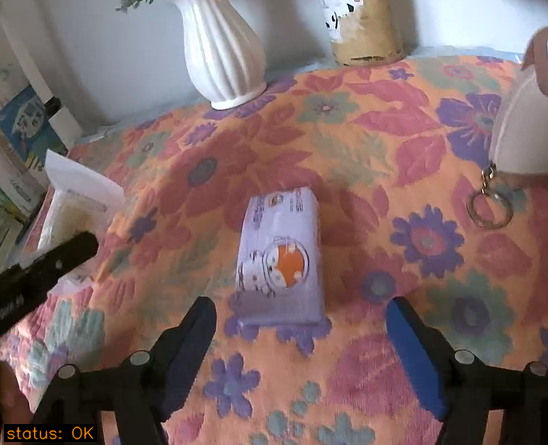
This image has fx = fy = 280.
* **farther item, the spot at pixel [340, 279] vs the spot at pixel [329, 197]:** spot at pixel [329, 197]
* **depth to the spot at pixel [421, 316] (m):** 0.108
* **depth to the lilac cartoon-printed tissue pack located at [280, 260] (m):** 0.128
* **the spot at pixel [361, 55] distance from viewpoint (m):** 0.278
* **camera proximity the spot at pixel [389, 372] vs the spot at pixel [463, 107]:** spot at pixel [389, 372]
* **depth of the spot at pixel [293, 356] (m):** 0.117
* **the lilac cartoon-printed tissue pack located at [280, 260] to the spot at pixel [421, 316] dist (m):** 0.070
